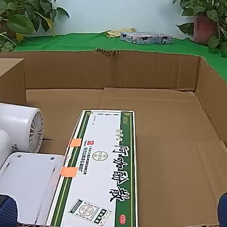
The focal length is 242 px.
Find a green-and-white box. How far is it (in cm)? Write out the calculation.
Pixel: (108, 167)
Edges: (61, 169), (135, 171)
Size in pixels = sqrt((135 - 61)^2 + (171 - 169)^2) = 74 px
Real size ≈ 6.1 cm
Depth = focal length * real size / size in pixels = 242 * 6.1 / 74 = 19.9 cm
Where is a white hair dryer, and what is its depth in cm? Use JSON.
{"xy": [9, 135], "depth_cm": 23.5}
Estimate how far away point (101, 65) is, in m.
0.429
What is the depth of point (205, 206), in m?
0.207
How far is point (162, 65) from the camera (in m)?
0.425
